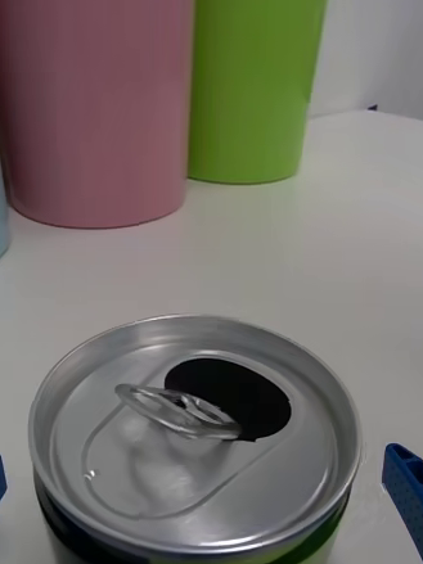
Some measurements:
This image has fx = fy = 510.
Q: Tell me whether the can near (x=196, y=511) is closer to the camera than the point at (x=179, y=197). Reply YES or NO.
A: YES
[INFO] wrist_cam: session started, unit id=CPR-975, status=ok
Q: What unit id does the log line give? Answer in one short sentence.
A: The unit id is CPR-975.
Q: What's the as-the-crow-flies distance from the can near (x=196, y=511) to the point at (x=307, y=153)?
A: 571 mm
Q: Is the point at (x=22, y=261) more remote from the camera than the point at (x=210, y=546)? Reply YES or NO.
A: YES
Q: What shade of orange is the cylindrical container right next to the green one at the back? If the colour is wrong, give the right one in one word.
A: Pink
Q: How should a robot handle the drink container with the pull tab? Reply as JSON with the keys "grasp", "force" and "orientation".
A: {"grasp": "around the sides", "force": "gentle, to avoid denting", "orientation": "keep upright, as it is open and may spill"}
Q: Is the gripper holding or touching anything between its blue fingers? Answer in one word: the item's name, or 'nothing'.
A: Nothing
